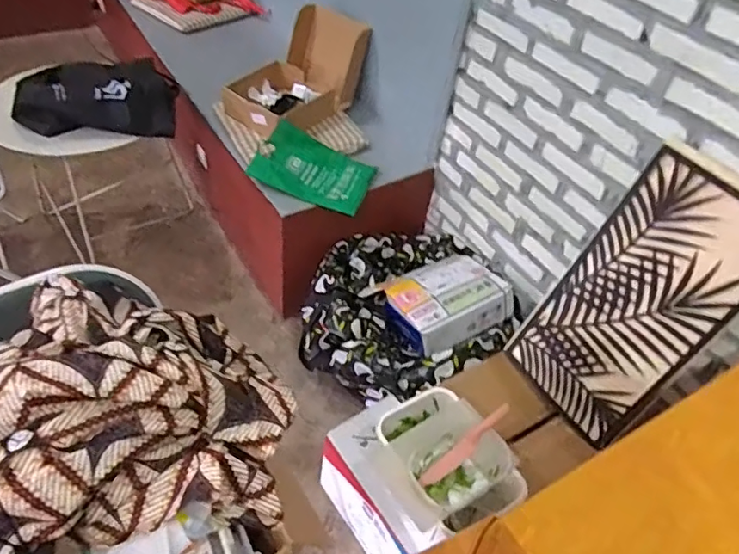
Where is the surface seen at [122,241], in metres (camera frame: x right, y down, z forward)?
(-0.932, -0.135, 2.108)

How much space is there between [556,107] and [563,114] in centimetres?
2.9

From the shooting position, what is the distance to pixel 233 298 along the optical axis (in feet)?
6.982

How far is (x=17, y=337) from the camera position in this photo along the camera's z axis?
0.712 metres

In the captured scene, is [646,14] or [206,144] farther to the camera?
[206,144]

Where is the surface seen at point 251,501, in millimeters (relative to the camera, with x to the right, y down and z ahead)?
(-131, 249, 625)

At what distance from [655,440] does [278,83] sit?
179.3cm

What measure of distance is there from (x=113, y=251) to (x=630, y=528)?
1.945 metres

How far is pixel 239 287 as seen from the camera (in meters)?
2.134

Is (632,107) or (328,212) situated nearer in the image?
(632,107)

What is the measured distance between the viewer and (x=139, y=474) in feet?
1.936

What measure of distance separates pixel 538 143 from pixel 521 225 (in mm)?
245

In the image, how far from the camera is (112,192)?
7.816 ft

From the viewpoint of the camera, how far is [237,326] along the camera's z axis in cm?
189.3

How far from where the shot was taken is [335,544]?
147.0 centimetres

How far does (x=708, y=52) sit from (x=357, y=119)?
1.240 metres

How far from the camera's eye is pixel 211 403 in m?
0.625

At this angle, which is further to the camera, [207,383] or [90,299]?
[90,299]

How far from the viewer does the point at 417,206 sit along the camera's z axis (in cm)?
199.0

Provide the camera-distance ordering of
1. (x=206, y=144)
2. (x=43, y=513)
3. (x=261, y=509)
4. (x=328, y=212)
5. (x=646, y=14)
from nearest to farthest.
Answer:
(x=43, y=513) → (x=261, y=509) → (x=646, y=14) → (x=328, y=212) → (x=206, y=144)

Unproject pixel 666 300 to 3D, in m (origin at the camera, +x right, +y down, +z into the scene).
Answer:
(0.606, 0.048, 1.194)

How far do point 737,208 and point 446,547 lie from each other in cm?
81.8

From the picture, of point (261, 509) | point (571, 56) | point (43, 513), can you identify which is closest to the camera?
point (43, 513)
